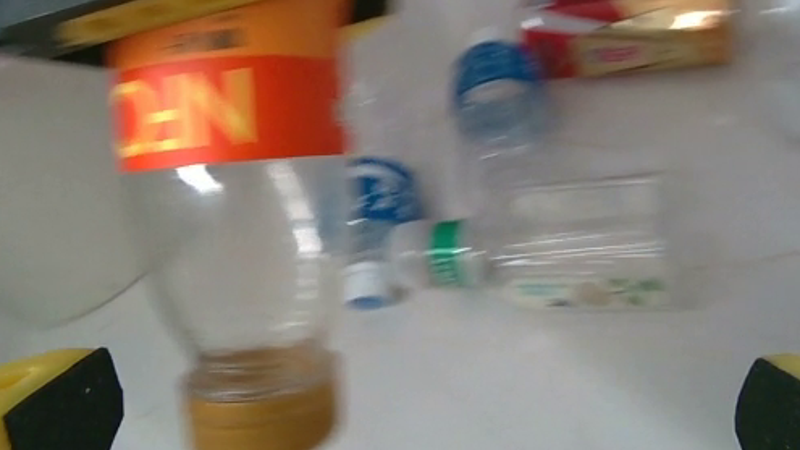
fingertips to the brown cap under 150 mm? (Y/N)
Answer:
Y
